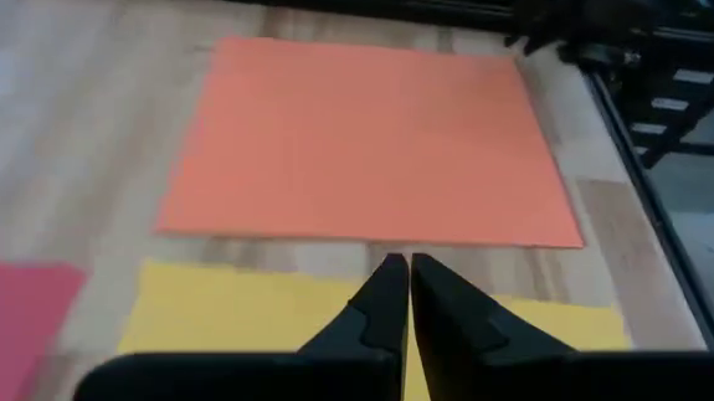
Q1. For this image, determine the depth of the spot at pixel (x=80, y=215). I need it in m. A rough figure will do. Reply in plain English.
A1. The distance between the camera and the spot at pixel (x=80, y=215) comes out to 0.28m.

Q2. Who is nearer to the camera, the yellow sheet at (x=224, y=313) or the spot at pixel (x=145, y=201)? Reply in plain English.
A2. Of the yellow sheet at (x=224, y=313) and the spot at pixel (x=145, y=201), nearest the camera position is the yellow sheet at (x=224, y=313).

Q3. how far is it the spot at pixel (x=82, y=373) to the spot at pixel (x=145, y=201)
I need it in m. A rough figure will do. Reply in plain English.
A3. The spot at pixel (x=82, y=373) and the spot at pixel (x=145, y=201) are 0.11m apart.

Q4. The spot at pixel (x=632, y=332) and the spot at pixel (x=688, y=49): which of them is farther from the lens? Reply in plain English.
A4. When the spot at pixel (x=632, y=332) and the spot at pixel (x=688, y=49) are compared by camera distance, the farther is the spot at pixel (x=688, y=49).

